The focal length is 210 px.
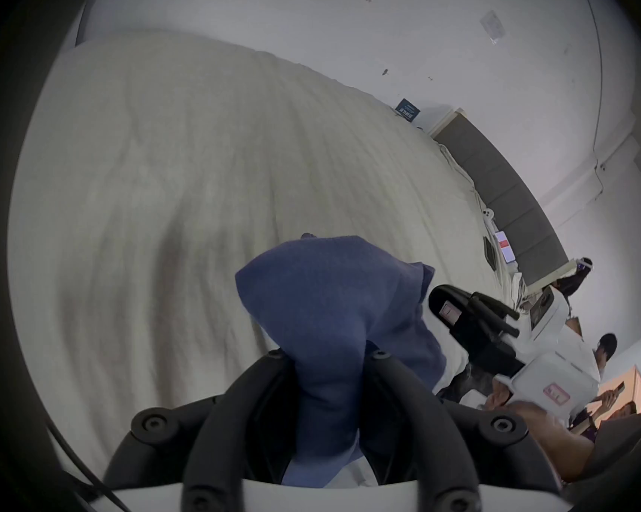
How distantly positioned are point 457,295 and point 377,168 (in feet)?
1.013

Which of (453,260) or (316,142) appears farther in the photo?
(453,260)

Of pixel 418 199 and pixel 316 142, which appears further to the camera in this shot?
pixel 418 199

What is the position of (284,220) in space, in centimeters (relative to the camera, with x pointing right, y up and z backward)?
(-3.8, 3.7, -21.6)

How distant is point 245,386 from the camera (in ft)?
0.219

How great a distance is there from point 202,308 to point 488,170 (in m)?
1.350

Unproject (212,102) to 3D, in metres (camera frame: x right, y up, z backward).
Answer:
(-0.169, 0.233, -0.242)

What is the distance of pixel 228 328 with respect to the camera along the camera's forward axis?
144mm

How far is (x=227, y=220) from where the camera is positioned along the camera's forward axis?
18.2cm

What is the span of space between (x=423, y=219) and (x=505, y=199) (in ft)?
2.830

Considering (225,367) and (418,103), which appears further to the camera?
(418,103)

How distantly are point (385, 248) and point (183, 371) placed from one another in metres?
0.269

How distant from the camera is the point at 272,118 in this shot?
0.296 m

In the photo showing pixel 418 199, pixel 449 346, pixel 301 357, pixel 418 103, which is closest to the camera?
pixel 301 357

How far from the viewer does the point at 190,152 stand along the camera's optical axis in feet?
0.617

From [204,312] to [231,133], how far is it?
22.4 centimetres

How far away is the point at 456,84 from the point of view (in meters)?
0.863

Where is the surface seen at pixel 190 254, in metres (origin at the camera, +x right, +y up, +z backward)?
(-0.104, 0.001, -0.151)

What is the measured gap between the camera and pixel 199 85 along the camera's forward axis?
246 millimetres

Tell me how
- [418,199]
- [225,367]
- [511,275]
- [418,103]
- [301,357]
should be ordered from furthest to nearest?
1. [418,103]
2. [511,275]
3. [418,199]
4. [225,367]
5. [301,357]

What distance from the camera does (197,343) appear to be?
12.7 centimetres

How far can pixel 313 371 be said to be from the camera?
0.086 m

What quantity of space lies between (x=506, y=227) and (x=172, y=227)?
1.246 metres
